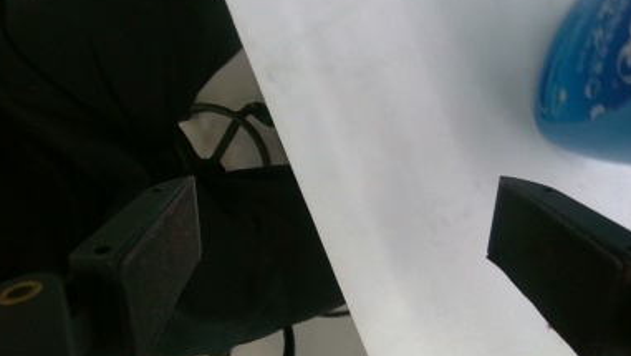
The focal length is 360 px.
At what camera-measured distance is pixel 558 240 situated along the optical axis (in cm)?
7.5

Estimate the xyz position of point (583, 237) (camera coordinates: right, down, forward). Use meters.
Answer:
(0.051, 0.011, 0.069)

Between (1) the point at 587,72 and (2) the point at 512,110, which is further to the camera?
(2) the point at 512,110

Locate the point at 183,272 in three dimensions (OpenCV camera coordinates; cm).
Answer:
(-3.3, 2.3, 8.8)

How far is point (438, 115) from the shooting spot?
0.200 metres

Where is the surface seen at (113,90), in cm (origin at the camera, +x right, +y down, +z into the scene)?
(-19.2, -8.4, 33.7)

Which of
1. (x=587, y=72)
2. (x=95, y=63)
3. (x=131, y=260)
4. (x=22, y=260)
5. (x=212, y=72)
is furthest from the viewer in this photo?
(x=212, y=72)

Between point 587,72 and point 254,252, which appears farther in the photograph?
point 254,252

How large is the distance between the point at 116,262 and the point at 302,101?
166mm

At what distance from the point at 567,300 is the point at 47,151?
1.199 ft

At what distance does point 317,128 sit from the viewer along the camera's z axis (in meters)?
0.215

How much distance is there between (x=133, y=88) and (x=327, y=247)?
0.843 ft

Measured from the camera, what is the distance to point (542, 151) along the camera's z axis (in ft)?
0.630

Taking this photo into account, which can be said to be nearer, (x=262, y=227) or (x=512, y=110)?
(x=512, y=110)

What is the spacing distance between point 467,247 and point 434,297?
0.036m

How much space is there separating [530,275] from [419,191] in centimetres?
12.4

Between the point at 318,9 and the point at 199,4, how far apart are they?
0.197 m

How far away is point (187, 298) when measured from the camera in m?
0.307

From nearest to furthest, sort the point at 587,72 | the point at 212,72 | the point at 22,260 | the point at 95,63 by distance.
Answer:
the point at 587,72, the point at 22,260, the point at 95,63, the point at 212,72

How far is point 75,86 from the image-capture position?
0.323 meters

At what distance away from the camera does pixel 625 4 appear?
0.126 meters

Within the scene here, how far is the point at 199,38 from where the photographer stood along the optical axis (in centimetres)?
36.2

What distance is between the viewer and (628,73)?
0.398 feet
